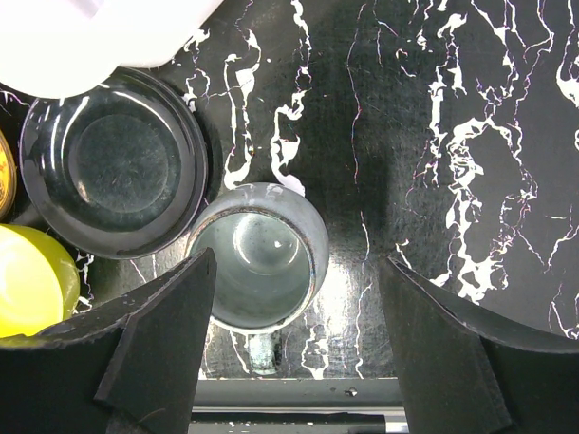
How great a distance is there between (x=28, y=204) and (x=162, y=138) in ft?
0.442

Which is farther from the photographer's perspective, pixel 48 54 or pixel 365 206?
pixel 365 206

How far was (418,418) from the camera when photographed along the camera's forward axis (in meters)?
0.100

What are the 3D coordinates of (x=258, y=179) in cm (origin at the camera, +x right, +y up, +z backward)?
(-2.5, 3.0, -29.8)

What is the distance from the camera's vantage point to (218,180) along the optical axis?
0.301m

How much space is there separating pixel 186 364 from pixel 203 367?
0.239 meters

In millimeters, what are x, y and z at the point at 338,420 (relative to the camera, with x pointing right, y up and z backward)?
(44, -184, -333)

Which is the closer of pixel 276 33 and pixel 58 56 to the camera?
pixel 58 56

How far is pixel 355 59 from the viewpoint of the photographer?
0.276 metres

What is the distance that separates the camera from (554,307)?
0.296 meters

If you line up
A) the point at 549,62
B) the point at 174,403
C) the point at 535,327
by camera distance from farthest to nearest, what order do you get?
the point at 535,327 → the point at 549,62 → the point at 174,403

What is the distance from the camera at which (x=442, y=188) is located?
28.7 centimetres

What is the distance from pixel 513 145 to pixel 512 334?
9.93 inches

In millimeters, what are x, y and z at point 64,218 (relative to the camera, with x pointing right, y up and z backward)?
(-192, -2, -318)

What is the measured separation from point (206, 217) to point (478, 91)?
21.8 centimetres

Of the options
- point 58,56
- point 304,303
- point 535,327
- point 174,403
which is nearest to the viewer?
point 174,403

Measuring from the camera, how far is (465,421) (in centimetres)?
7.2

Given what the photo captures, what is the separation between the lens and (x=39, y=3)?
0.229 m

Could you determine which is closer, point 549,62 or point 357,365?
point 549,62

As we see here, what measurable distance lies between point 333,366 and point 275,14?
288 mm

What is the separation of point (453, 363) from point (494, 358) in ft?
0.060

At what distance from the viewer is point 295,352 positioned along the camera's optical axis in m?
0.322

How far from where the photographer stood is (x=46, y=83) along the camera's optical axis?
17.4cm
